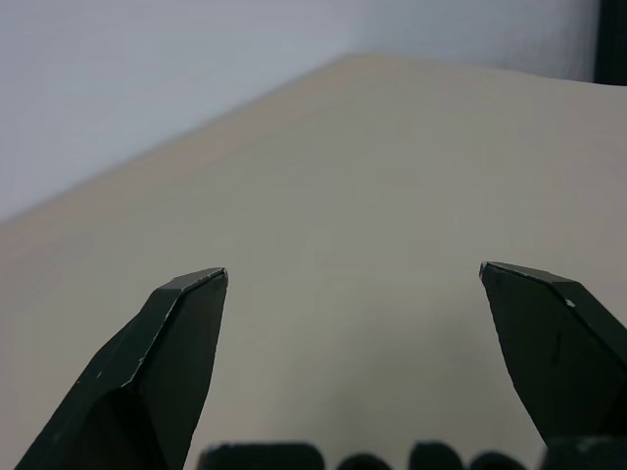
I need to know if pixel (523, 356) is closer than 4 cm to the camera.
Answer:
No.
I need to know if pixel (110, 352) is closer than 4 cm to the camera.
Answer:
No.
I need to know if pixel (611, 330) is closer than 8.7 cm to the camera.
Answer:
Yes.
